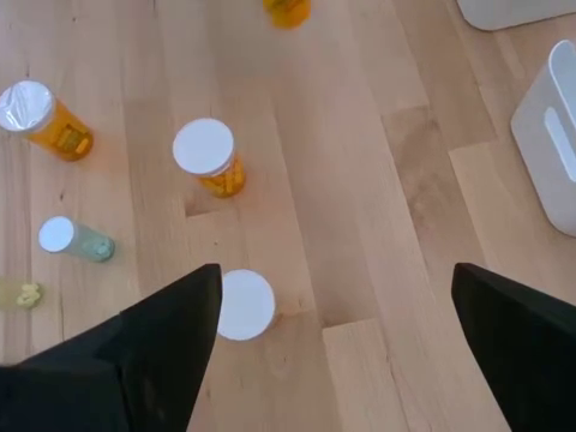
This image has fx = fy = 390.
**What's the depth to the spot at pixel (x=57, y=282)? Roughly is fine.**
Roughly 13 inches.

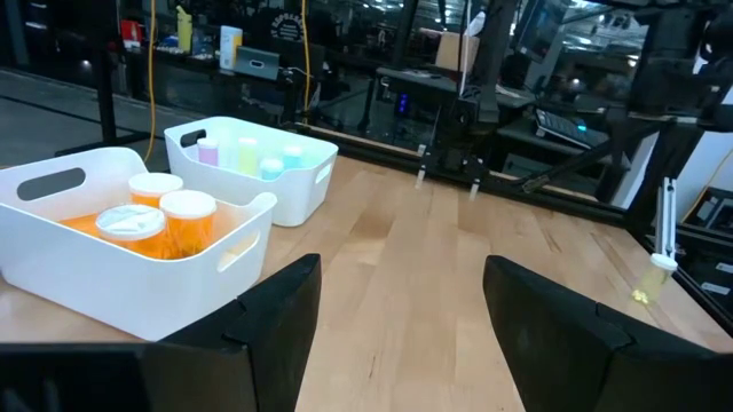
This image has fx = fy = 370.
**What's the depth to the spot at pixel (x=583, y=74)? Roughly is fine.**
Roughly 98 inches.

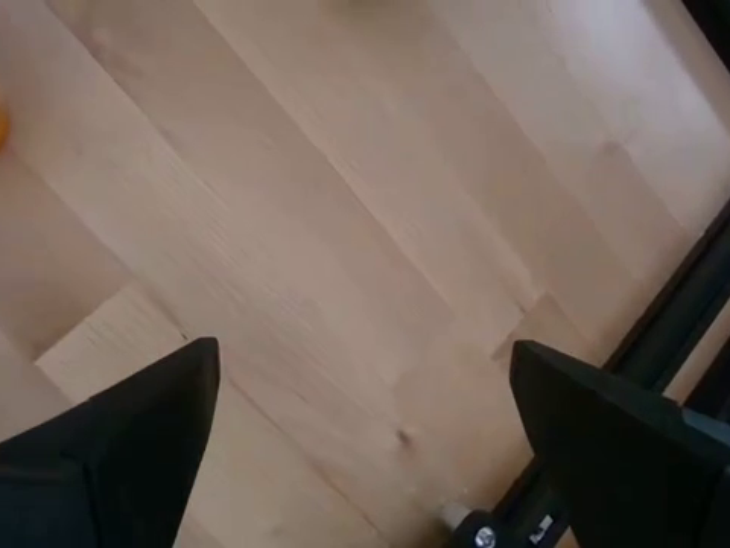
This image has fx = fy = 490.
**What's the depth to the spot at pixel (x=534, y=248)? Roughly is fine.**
Roughly 10 inches.

